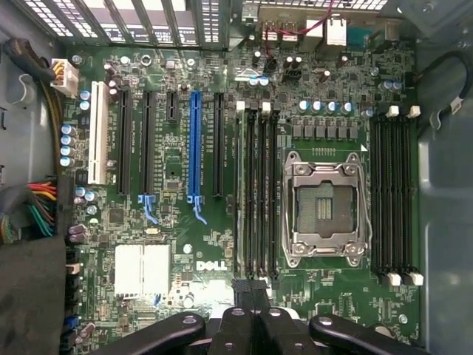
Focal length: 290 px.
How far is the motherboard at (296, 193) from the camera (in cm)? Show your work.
Physical size ≈ 30.2 cm
Edge pixels: (75, 200), (416, 190)
Apparent size = √((416 − 75)² + (200 − 190)²) = 341 px
Distance = focal length × physical size ÷ apparent size = 290 × 30.2 ÷ 341 = 25.7 cm
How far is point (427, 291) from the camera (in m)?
0.26
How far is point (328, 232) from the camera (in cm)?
26.0
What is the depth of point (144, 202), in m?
0.24
